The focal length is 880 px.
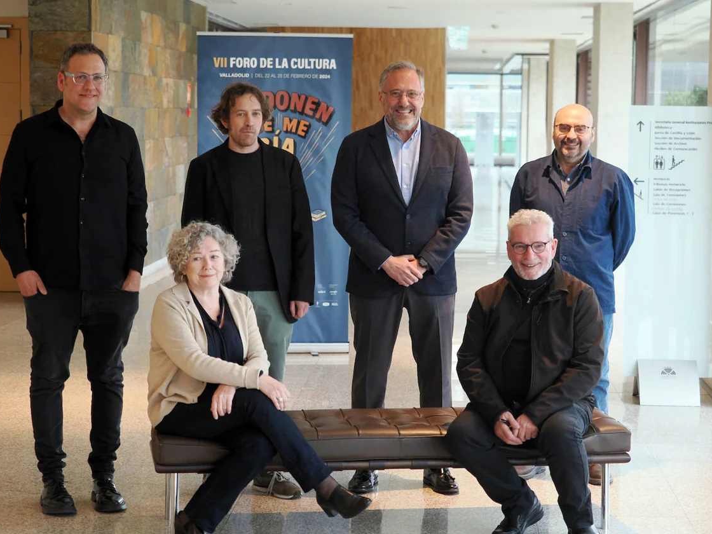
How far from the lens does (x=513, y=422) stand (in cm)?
324

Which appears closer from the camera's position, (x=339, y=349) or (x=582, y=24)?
(x=339, y=349)

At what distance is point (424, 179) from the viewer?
3.86 metres

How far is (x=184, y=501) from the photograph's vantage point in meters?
3.79

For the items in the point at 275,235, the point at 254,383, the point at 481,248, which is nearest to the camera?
the point at 254,383

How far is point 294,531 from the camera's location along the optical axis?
3477 millimetres

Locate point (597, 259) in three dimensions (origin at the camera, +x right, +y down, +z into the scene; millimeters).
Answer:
(1123, -37, 4065)

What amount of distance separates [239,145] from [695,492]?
8.34ft

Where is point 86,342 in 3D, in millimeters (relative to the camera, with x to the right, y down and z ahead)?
(-1129, 316, 3690)

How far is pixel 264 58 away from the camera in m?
5.95

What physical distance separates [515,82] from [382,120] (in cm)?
3306

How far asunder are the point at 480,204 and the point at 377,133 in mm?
14948

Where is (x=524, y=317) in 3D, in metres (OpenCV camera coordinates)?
(0.64, 0.19, 3.33)

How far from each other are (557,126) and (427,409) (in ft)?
4.84

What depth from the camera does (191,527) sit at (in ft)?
10.2

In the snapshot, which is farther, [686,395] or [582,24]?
[582,24]

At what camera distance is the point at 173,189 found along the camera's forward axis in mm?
11075

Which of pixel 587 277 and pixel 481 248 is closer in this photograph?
pixel 587 277

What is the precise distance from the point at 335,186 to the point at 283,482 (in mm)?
1333

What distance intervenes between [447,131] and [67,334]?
1865mm

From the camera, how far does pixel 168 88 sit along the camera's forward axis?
418 inches

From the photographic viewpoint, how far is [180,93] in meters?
11.2

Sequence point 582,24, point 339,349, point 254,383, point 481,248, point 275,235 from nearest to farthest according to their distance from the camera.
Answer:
point 254,383, point 275,235, point 339,349, point 481,248, point 582,24
